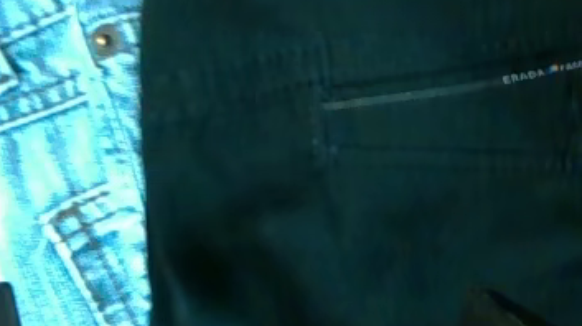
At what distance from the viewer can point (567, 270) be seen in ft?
0.483

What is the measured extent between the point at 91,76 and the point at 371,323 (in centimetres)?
10.0

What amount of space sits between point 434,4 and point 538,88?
0.035 m

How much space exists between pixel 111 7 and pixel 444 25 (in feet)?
0.298

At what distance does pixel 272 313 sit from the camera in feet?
0.418

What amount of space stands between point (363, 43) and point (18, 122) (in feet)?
0.338

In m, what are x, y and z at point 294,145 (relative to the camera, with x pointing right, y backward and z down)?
(0.001, -0.128, -0.004)

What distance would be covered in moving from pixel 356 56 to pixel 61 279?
104mm

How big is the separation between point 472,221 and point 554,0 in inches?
2.60

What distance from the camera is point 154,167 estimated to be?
0.396ft

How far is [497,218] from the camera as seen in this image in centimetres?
14.2

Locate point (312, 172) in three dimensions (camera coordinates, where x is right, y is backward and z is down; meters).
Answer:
(0.005, -0.129, 0.002)

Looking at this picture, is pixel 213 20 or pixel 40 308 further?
pixel 40 308

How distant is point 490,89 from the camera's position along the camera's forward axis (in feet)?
0.466

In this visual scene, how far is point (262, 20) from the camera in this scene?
125mm

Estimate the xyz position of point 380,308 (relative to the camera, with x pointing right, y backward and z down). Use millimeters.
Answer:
(21, -134, 35)

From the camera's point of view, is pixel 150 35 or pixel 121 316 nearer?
pixel 150 35

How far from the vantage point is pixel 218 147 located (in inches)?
4.80

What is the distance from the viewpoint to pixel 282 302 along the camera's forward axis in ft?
0.419

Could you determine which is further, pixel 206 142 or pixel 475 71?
pixel 475 71

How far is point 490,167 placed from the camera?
0.465ft
